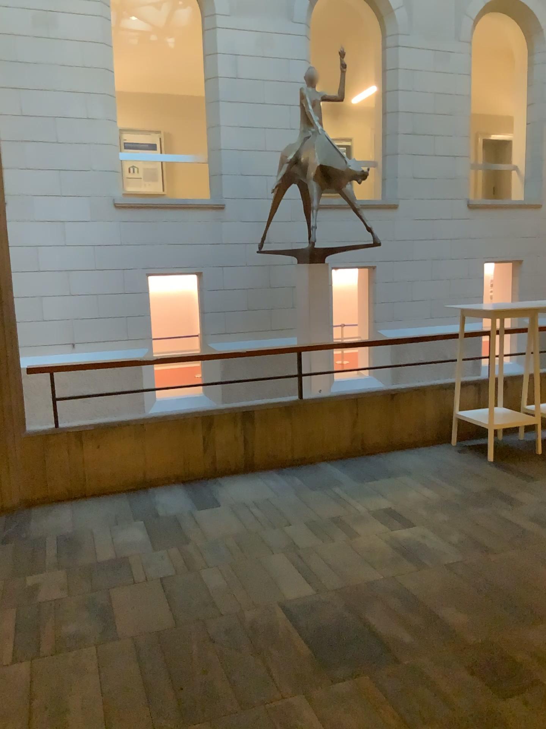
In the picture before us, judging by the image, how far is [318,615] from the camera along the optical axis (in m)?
2.68

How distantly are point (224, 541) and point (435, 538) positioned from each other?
1.18 m

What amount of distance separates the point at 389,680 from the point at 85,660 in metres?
1.19

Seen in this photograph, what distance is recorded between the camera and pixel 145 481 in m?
4.39

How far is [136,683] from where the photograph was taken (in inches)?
89.6

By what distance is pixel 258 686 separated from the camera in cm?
225

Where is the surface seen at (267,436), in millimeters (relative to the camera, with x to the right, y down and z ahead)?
(-35, 615, 4699)

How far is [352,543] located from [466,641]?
3.15 ft

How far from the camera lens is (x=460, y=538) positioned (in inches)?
132

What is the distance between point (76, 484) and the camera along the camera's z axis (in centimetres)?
421

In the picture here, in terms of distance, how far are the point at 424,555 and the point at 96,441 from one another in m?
2.34

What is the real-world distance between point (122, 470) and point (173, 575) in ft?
4.65

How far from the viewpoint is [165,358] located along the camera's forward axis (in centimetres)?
450

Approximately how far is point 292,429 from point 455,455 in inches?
51.7

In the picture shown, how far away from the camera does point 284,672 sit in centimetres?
232

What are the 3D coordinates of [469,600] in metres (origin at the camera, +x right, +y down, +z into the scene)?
(0.89, 1.11, 2.74)

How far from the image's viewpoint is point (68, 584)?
301 centimetres

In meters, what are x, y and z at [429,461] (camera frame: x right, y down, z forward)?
(1.23, 0.82, 4.71)
